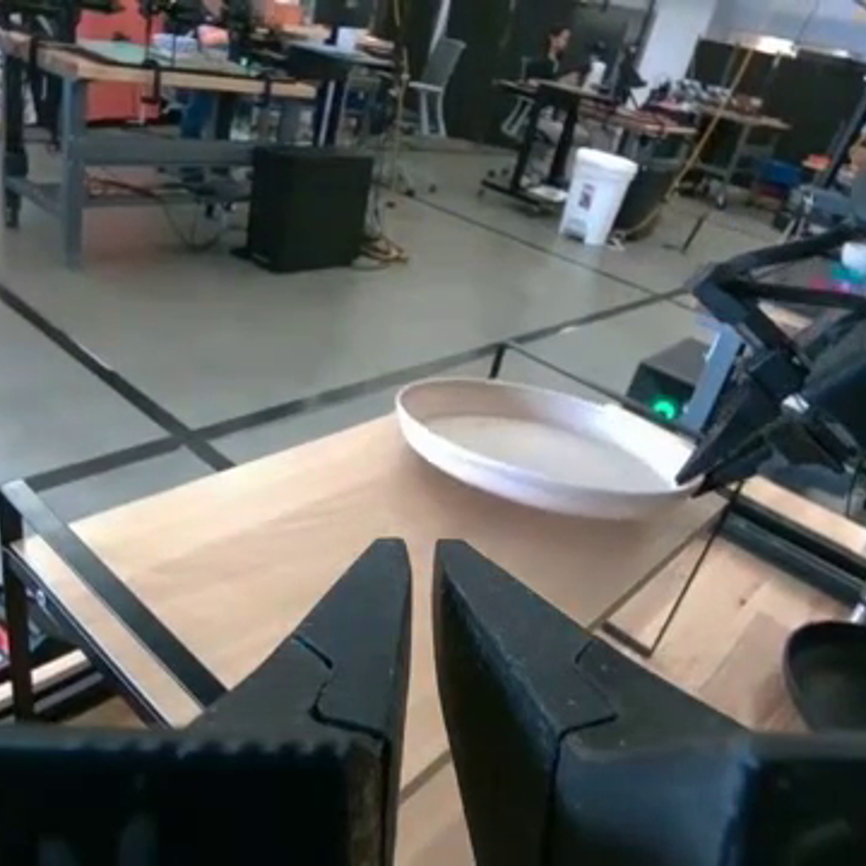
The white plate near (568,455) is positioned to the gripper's right.
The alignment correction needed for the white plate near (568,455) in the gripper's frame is 13 cm right and 14 cm down.
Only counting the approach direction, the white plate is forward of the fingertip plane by 40 cm.
